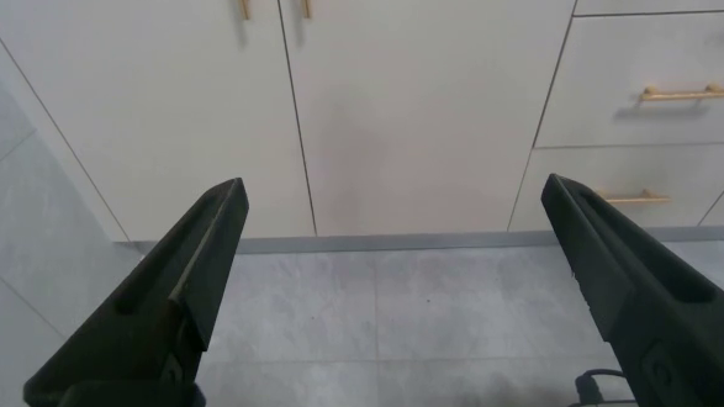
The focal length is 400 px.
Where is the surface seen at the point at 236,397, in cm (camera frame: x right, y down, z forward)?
(-22.4, 34.7, 70.7)

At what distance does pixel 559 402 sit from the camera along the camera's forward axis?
0.695 metres

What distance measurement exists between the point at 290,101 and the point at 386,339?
48.6 centimetres

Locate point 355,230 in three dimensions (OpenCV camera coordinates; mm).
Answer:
(-12, 55, 845)

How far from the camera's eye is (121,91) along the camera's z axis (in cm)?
62.1

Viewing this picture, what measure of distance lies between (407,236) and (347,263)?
0.156 metres

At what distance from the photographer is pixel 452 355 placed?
75.8cm

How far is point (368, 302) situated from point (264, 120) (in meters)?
0.436

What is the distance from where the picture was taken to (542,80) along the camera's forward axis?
0.622m

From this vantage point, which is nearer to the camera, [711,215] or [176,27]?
[176,27]

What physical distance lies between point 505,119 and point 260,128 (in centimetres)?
41.1

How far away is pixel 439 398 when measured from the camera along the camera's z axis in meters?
0.700

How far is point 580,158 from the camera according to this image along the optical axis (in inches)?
28.65

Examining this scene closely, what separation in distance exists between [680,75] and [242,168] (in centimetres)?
75.0

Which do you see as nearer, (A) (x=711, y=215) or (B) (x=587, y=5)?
(B) (x=587, y=5)

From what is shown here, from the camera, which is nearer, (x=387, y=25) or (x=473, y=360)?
(x=387, y=25)

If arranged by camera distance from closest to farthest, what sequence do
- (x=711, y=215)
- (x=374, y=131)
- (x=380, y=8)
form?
(x=380, y=8)
(x=374, y=131)
(x=711, y=215)

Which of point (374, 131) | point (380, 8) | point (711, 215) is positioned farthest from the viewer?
point (711, 215)

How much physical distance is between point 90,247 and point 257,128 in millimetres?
422

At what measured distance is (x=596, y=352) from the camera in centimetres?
75.5

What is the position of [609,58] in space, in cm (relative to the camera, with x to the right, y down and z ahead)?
(38.1, -22.3, 60.0)

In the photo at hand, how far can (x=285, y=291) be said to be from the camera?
0.882 m

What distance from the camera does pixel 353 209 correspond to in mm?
804
